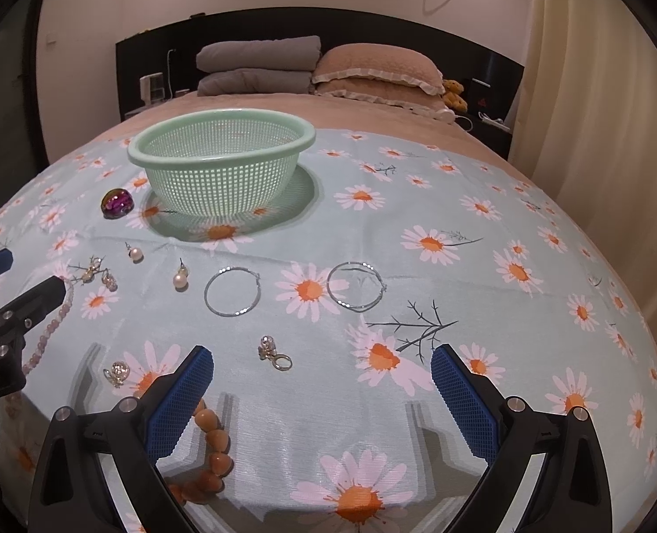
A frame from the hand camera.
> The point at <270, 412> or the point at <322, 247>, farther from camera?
the point at <322, 247>
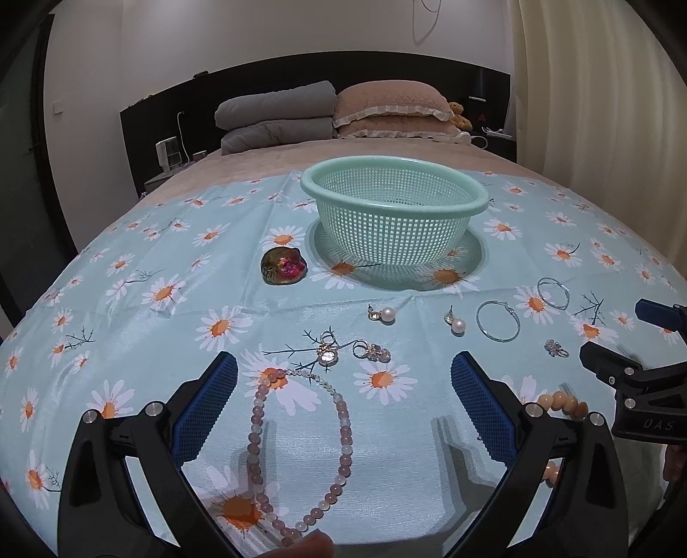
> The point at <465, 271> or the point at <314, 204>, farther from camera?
the point at <314, 204>
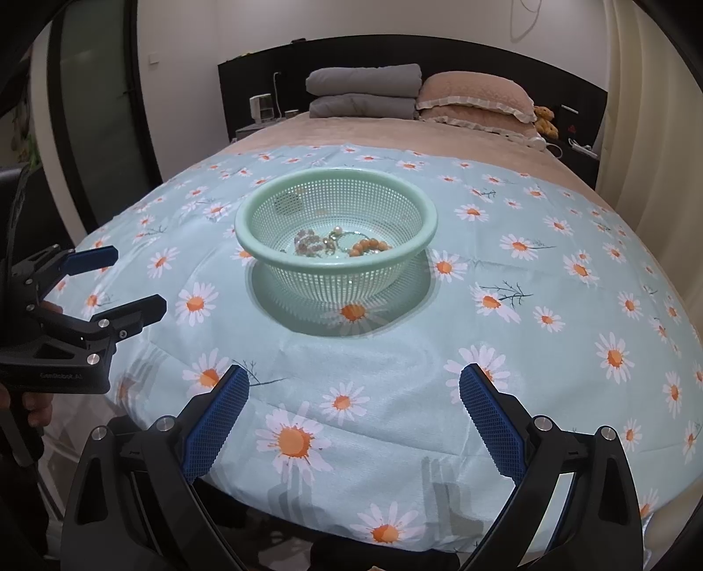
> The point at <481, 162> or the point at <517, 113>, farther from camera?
the point at <517, 113>
